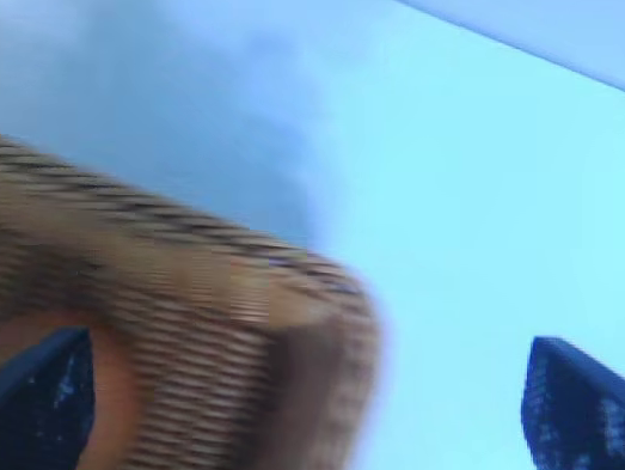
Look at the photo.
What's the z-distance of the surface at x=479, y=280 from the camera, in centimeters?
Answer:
30.8
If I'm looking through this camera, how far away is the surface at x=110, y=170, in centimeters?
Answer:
32.0
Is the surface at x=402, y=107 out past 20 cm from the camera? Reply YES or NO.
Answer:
YES
